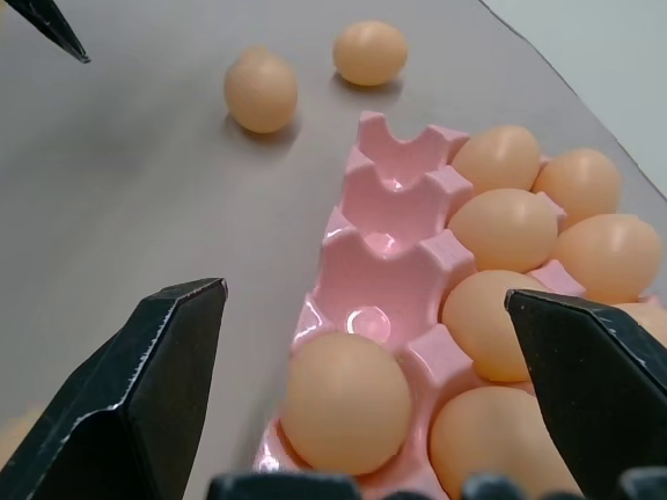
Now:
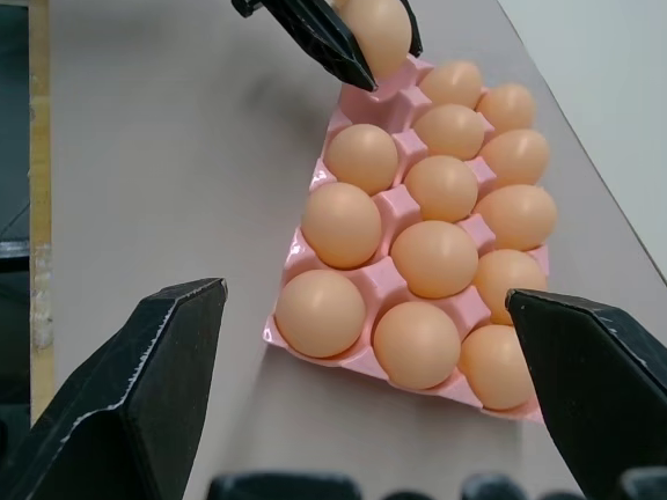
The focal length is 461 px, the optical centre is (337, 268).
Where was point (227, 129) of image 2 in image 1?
[191, 243]
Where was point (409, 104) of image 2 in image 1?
[440, 190]
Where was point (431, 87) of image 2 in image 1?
[469, 163]
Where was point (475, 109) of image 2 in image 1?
[534, 187]
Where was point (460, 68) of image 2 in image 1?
[507, 135]
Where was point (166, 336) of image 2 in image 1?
on the gripper
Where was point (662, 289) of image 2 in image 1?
out of view
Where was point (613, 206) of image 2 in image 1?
out of view
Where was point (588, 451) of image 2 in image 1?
on the gripper
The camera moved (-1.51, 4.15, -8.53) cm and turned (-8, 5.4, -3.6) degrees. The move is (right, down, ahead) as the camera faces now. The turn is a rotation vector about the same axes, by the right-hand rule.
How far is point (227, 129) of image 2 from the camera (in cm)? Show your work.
Match in image 1: (191, 243)
Lens distortion: small
With the camera's turn undone = (191, 243) rotated by (8, -5.4, 3.6) degrees = (142, 164)
Disparity in x = 142 − 227 = -85 px
Pixels from centre = 142 − 337 = -195 px
Depth = (focal length × move right − pixels from centre × move ahead) ÷ disparity = (461 × (-1.51) − (-195) × (-8.53)) ÷ (-85) = (-696.11 − 1663.35) ÷ (-85) = -2359.46 ÷ (-85) = 27.8 cm
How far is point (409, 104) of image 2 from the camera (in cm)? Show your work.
Match in image 1: (440, 190)
Lens distortion: small
With the camera's turn undone = (440, 190) rotated by (8, -5.4, 3.6) degrees = (405, 129)
Disparity in y = 129 − 104 = 25 px
Pixels from centre = 129 − 268 = -139 px
Depth = (focal length × move down − pixels from centre × move ahead) ÷ disparity = (461 × 4.15 − (-139) × (-8.53)) ÷ 25 = (1913.15 − 1185.67) ÷ 25 = 727.48 ÷ 25 = 29.1 cm
